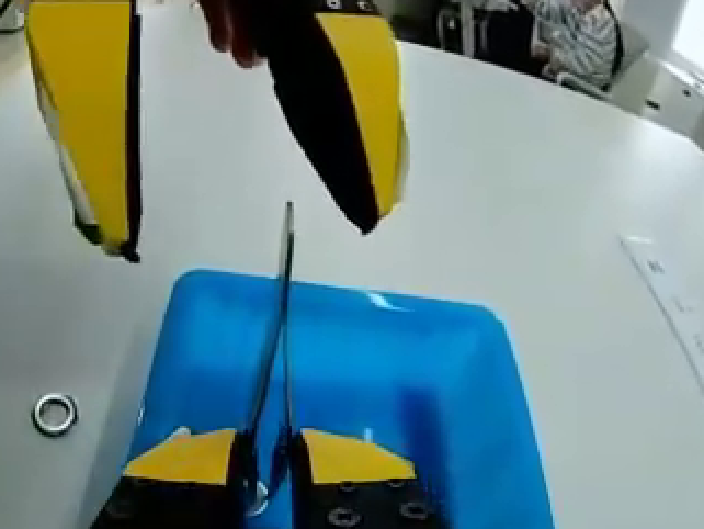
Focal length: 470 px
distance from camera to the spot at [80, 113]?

Maybe 65 mm.

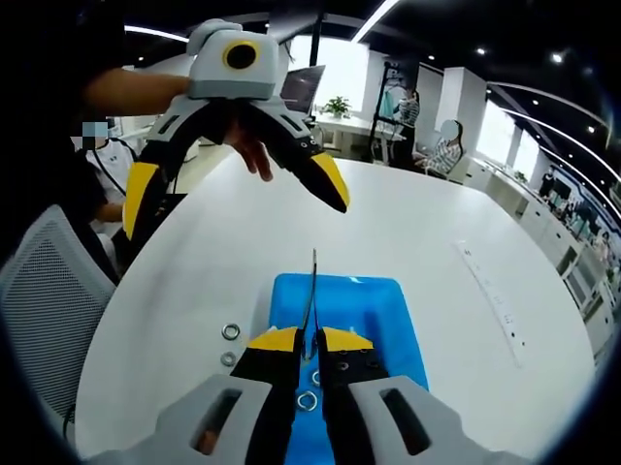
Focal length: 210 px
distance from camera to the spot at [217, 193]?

Maybe 409 mm.

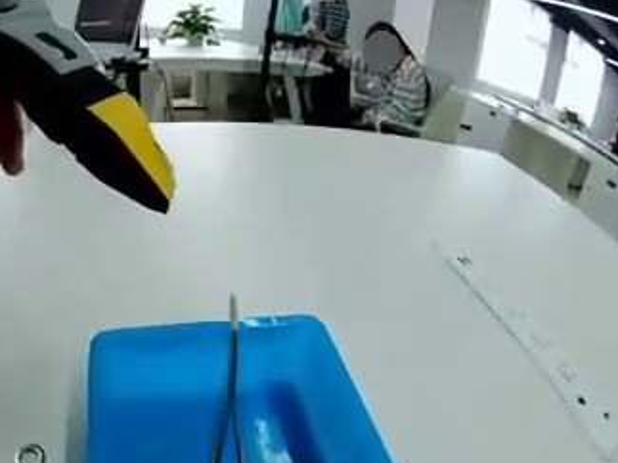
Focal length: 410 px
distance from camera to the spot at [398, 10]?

Maybe 3854 mm.

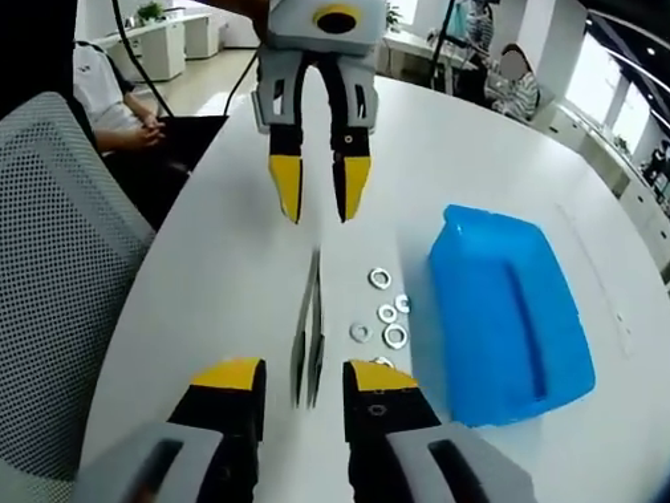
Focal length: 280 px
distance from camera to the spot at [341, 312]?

Maybe 197 mm.

